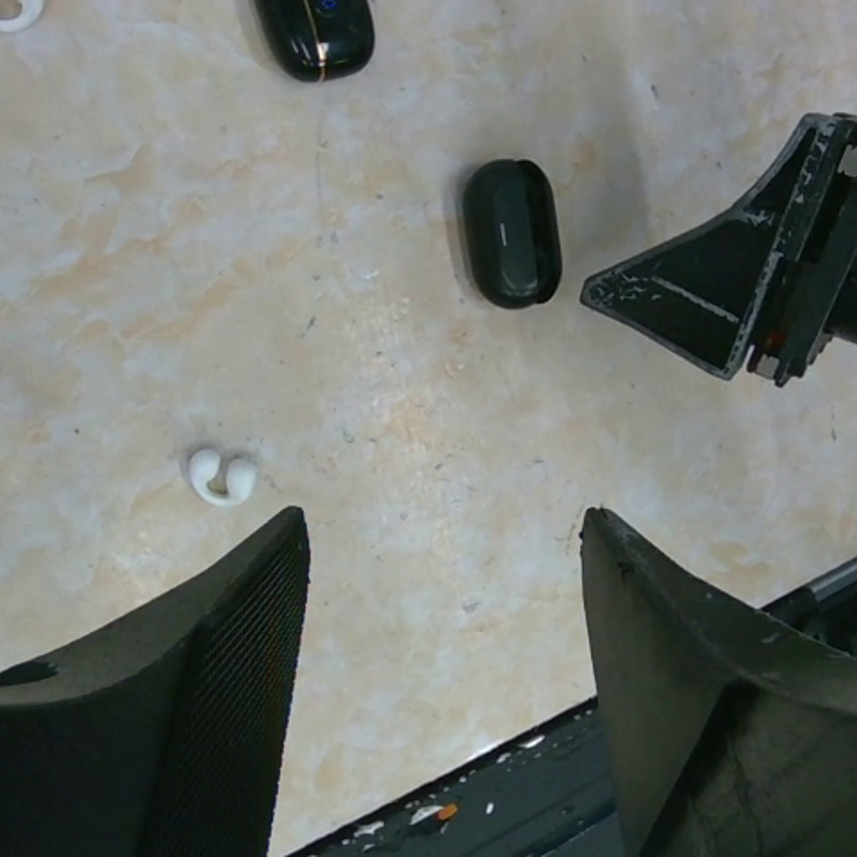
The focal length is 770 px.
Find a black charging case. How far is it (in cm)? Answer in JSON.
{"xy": [509, 195], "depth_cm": 34.4}
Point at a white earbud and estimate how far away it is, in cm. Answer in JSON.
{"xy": [204, 465], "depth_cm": 31.4}
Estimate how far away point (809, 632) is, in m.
0.469
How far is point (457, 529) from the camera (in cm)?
37.6
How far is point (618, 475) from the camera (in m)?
0.412
